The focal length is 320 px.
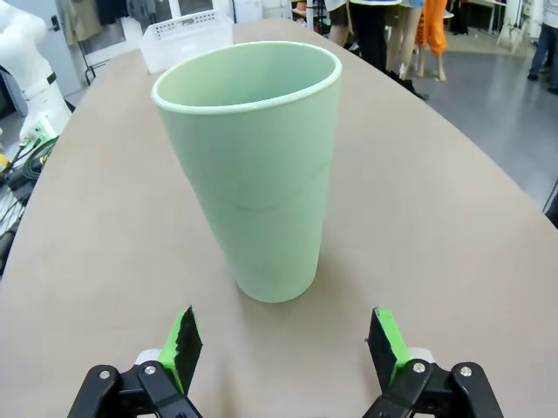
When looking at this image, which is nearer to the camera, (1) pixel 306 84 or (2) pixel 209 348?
(1) pixel 306 84

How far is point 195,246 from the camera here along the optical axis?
10.69 inches

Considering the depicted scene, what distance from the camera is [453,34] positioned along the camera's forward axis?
3.553 metres

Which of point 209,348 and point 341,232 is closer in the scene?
point 209,348

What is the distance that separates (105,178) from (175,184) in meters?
0.109

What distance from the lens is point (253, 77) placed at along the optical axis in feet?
0.560

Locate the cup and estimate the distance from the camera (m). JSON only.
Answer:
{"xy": [251, 165], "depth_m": 0.126}

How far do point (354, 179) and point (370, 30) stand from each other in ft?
5.941

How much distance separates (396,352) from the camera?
96 mm

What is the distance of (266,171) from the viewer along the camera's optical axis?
129 millimetres

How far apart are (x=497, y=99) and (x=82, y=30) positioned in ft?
14.405

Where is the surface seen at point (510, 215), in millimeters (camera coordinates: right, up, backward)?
(235, 4, -262)

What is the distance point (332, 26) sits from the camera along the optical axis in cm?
204.3

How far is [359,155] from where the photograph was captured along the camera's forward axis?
341 mm

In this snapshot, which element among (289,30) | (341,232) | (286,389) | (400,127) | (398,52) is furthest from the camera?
(398,52)

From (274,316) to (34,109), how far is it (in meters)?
0.894

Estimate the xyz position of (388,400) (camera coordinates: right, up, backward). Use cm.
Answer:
(2.9, -4.9, -7.3)

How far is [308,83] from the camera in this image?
16.0 cm
